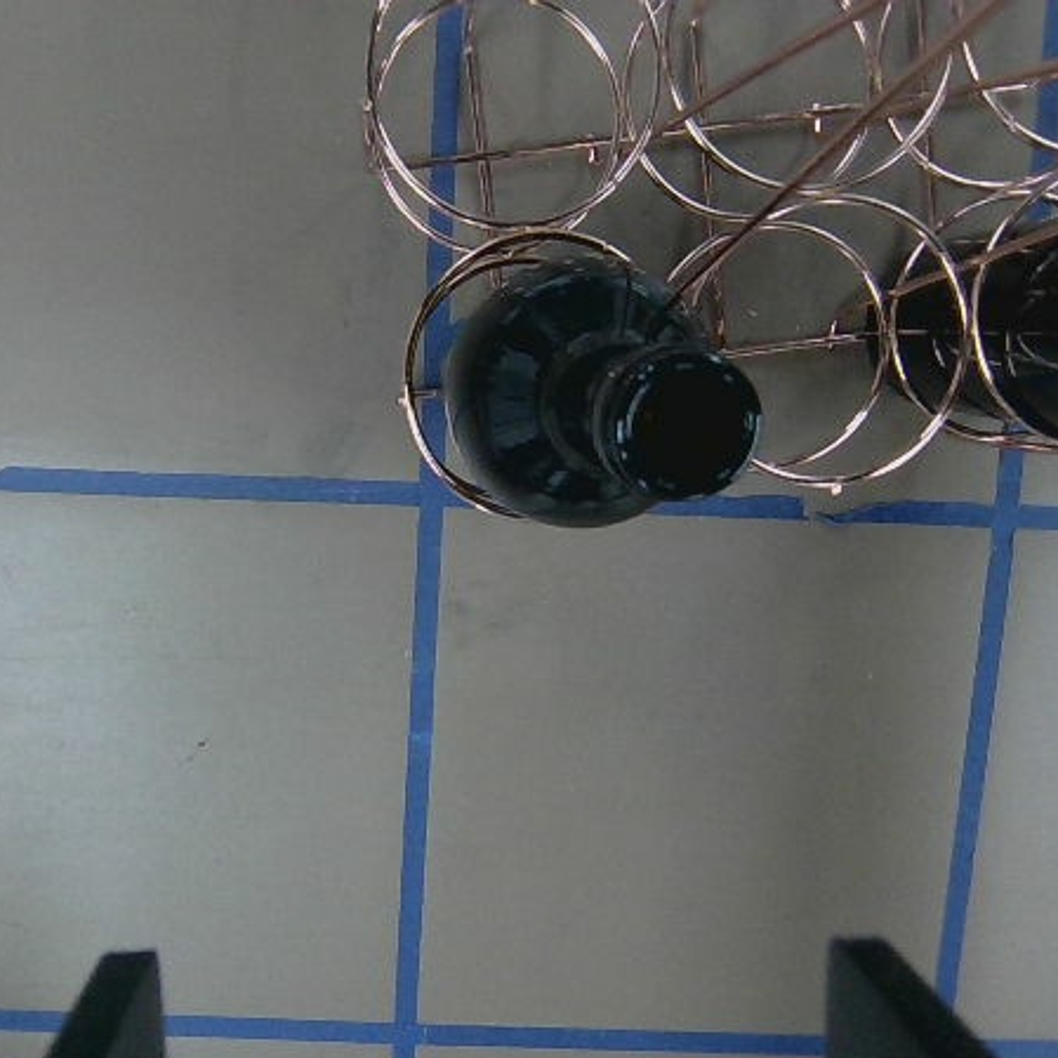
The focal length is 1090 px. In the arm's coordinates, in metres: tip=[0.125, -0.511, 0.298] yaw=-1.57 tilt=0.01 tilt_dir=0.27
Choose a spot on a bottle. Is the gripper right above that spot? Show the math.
Bottle: at (597, 411)
Where the gripper would land: (438, 643)
Gap right in the image: about 0.026 m
Gap up in the image: about 0.083 m
Image right, in the arm's axes = (cos(yaw), sin(yaw)) = (cos(-1.57), sin(-1.57)) = (0.001, -1.000)
Image up, in the arm's axes = (-sin(yaw), cos(yaw)) = (1.000, 0.001)
Move = gap right * image right + gap up * image up = 0.026 * (0.001, -1.000) + 0.083 * (1.000, 0.001) = (0.083, -0.026) m
New position = tip + move = (0.125, -0.511) + (0.083, -0.026) = (0.208, -0.537) m
Distance to move = sqrt(0.083^2 + (-0.026)^2) = 0.087 m
Lined up (within 0.02 m)? 0.087 >= 0.02, so no
